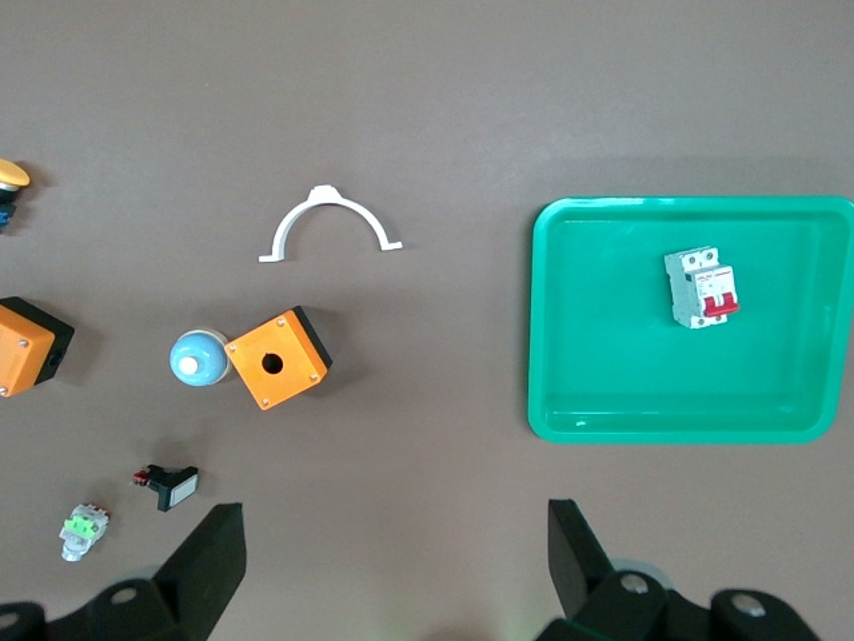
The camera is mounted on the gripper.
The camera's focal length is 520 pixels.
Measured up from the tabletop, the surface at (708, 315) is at 2.5 inches.
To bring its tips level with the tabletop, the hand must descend 16.2 inches.
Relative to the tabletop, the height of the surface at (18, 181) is 0.9 inches.
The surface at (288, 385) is 2.6 inches above the tabletop.
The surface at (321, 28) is 0.0 inches above the tabletop.
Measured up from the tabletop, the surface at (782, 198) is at 1.0 inches.
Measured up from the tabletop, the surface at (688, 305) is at 1.6 inches.
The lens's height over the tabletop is 22.1 inches.
